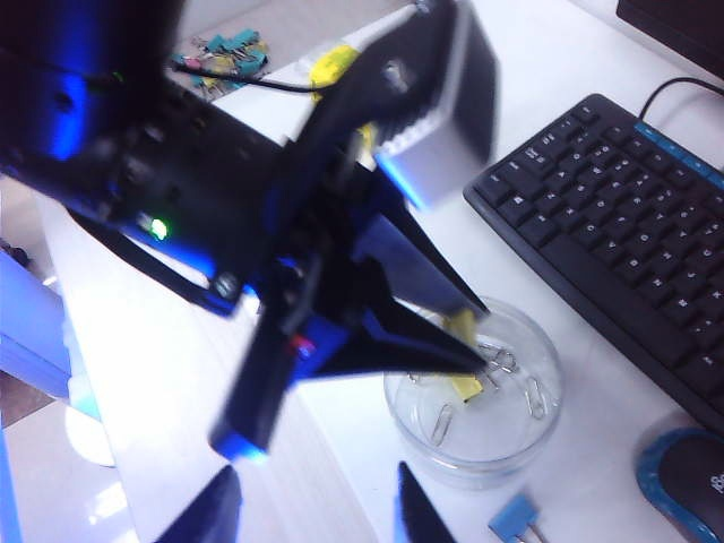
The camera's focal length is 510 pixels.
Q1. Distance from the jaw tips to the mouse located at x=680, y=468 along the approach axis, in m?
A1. about 0.118 metres

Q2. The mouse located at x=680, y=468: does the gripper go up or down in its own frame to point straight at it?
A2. down

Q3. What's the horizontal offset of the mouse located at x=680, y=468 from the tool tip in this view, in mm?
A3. right: 171 millimetres

